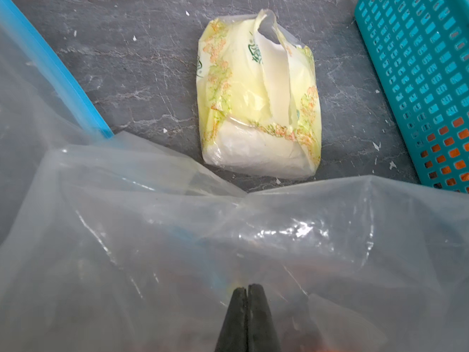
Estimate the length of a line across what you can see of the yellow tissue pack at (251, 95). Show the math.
Actual size ~ 9.2 cm
Edges: (197, 100), (317, 91)
Apparent size = sqrt((317 - 197)**2 + (100 - 91)**2) = 120 px
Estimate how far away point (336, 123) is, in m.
0.23
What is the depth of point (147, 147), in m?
0.16
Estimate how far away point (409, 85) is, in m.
0.24
